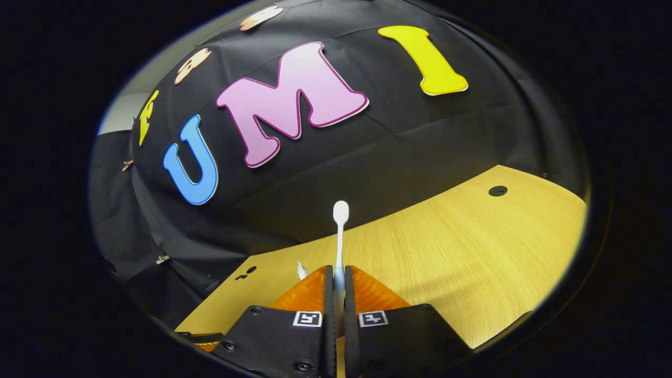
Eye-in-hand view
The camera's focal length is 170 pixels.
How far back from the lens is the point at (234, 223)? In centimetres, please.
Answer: 53.0 cm.
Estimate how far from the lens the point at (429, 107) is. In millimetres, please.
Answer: 313 mm.
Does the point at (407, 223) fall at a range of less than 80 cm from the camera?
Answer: Yes.
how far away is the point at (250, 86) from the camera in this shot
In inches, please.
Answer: 12.5 in.
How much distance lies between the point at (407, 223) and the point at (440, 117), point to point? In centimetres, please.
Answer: 31.1 cm.
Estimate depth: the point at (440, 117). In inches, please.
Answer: 12.6 in.
